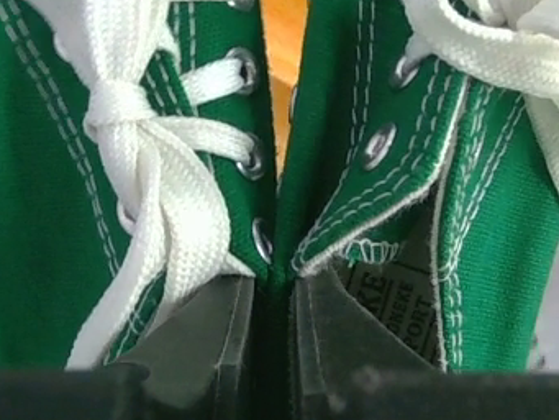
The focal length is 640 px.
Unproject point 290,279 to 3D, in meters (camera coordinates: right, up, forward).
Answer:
(0.002, -0.012, 0.115)

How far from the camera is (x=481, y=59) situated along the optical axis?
0.103 metres

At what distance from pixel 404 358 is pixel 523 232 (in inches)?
2.63

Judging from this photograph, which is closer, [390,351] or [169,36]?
[390,351]

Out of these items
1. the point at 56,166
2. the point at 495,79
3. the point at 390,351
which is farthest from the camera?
the point at 56,166

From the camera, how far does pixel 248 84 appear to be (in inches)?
4.72

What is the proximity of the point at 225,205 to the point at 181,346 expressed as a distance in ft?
0.104

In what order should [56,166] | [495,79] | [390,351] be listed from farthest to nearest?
1. [56,166]
2. [495,79]
3. [390,351]

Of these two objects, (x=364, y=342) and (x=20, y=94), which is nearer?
(x=364, y=342)

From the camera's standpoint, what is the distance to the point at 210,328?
0.091 metres

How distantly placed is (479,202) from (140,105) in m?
0.068

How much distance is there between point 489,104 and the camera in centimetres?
11.7

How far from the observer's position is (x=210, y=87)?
0.383 feet

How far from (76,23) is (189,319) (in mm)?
58

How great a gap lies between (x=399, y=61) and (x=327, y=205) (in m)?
0.030

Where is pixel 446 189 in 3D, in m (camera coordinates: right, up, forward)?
(0.030, 0.004, 0.115)

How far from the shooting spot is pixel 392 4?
12.0cm

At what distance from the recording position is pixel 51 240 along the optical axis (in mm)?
129

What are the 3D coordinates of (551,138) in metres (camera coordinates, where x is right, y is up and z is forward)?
(0.056, 0.015, 0.129)

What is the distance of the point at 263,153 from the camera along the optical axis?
0.119 m

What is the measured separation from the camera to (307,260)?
0.113m

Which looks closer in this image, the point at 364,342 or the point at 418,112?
the point at 364,342
